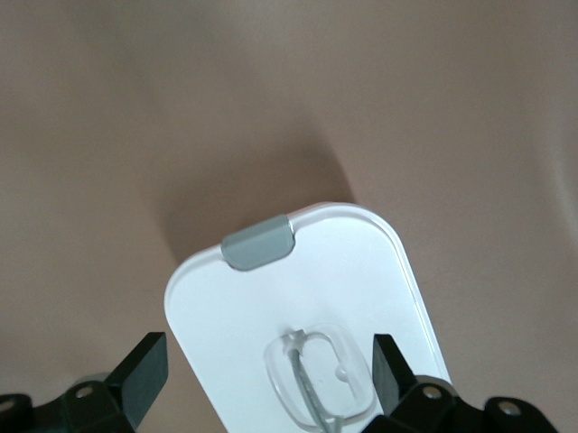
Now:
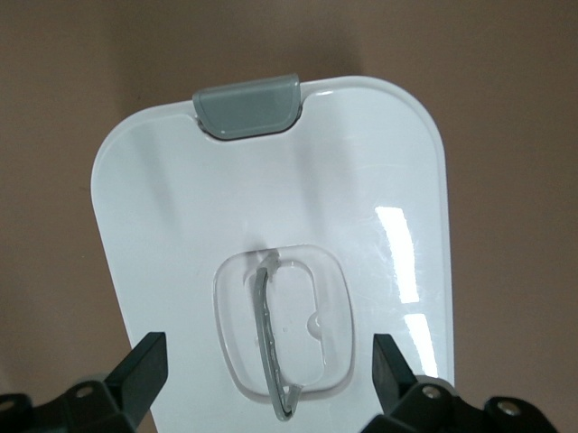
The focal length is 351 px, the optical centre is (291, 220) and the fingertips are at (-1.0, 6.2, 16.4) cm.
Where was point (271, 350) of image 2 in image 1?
[312, 396]
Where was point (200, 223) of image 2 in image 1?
[245, 324]
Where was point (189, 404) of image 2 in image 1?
out of view
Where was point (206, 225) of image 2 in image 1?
[249, 324]
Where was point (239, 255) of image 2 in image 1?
[277, 339]
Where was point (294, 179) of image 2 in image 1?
[301, 284]
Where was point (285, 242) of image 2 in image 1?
[306, 324]
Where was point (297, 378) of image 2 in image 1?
[338, 411]
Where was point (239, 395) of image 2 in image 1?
[300, 430]
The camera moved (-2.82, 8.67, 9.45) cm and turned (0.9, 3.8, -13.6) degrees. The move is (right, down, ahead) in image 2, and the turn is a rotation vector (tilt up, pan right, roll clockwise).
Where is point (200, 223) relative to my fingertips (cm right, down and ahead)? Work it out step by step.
Match in image 1: (245, 324)
Lens distortion: small
Without the rotation = (245, 324) rotated by (-0.9, -3.8, 13.6) degrees = (197, 315)
Disparity in y = 315 - 223 = 92 px
Pixels from centre = 315 - 220 = 95 px
Depth = (focal length * move down - pixels from centre * move ahead) / disparity = (351 * 8.67 - 95 * 9.45) / 92 = (3043.17 - 897.75) / 92 = 2145.42 / 92 = 23.3 cm
Right of the camera = (x - centre x) * depth / focal length = (200 - 291) * 23.3 / 351 = -6.0 cm
Down from the camera = (y - centre y) * depth / focal length = (223 - 220) * 23.3 / 351 = 0.2 cm
Offset = (right, down, depth) - fingertips = (-6.0, 0.2, 23.3) - (-1.0, 6.2, 16.4) = (-5.0, -6.0, 6.9) cm
Between the fingers? no
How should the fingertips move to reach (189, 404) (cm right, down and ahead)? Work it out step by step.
Match in image 1: out of view, so can't triangulate
Depth by eye: about 27.3 cm
Right of the camera: about -8.1 cm
Down from the camera: about 14.5 cm
Offset = (right, down, depth) - fingertips = (-8.1, 14.5, 27.3) - (-1.0, 6.2, 16.4) = (-7.1, 8.3, 10.9) cm
Between the fingers? no
